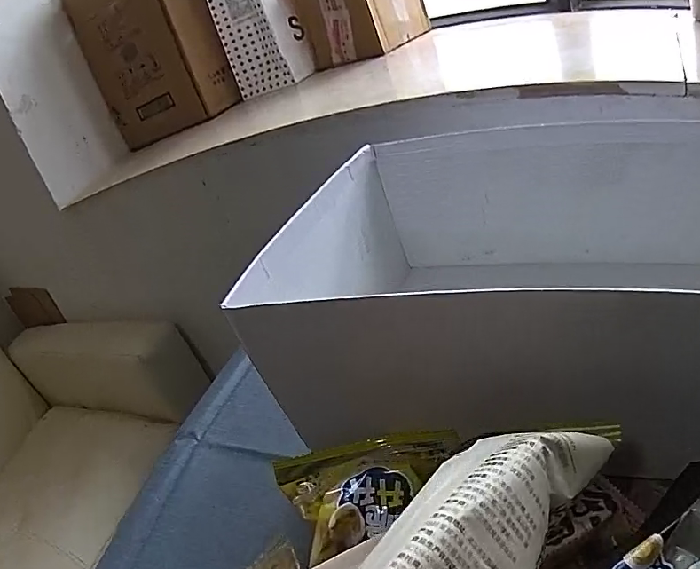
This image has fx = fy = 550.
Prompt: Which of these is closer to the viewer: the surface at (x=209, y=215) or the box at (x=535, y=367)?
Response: the box at (x=535, y=367)

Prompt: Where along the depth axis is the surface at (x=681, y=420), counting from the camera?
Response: 0.203 metres

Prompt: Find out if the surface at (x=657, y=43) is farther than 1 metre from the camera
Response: no

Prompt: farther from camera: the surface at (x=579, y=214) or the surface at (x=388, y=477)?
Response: the surface at (x=579, y=214)

